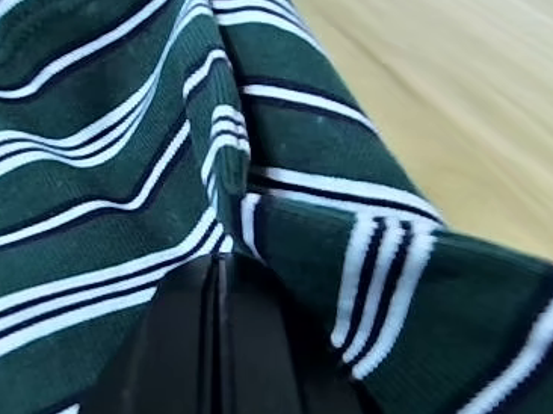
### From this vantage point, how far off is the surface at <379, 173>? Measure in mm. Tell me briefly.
Measured from the camera, the surface at <379, 173> is 97 millimeters away.

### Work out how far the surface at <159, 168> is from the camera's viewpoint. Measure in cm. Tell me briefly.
The surface at <159, 168> lies at roughly 11.3 centimeters from the camera.

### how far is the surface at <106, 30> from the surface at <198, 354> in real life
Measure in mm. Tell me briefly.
The surface at <198, 354> and the surface at <106, 30> sit about 114 millimeters from each other.

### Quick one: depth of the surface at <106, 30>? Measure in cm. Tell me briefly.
The estimated depth of the surface at <106, 30> from the camera is 13.8 centimeters.

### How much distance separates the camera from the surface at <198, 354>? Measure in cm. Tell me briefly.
The estimated depth of the surface at <198, 354> from the camera is 6.4 centimeters.

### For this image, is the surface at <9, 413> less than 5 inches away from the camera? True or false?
True.

